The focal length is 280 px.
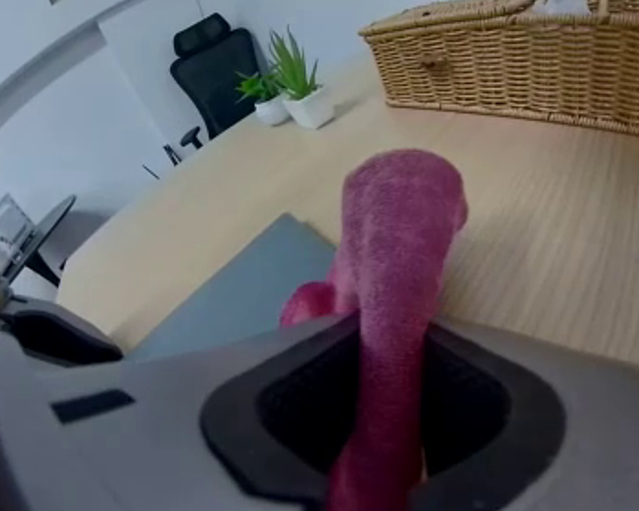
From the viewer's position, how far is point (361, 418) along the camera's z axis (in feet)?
0.333

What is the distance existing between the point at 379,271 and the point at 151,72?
2.078 meters

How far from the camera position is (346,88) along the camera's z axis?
1.349ft

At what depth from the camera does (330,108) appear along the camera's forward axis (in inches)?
13.14

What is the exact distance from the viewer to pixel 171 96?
1566mm

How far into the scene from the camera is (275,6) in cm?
101.7

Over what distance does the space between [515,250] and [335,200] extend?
0.474 feet

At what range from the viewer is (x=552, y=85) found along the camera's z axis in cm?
13.5

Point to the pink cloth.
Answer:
[392, 240]

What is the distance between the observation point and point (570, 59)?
0.358 feet

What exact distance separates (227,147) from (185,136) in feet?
3.842

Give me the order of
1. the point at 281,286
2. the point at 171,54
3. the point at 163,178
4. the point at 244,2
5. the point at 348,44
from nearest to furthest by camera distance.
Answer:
1. the point at 281,286
2. the point at 163,178
3. the point at 348,44
4. the point at 244,2
5. the point at 171,54

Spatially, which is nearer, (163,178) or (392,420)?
(392,420)

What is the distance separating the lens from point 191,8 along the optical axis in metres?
1.298

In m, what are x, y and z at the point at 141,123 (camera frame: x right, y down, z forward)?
(-1.209, -0.772, 1.585)

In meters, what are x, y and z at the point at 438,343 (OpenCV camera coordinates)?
(0.036, 0.029, 0.083)

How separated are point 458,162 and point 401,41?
0.145 metres
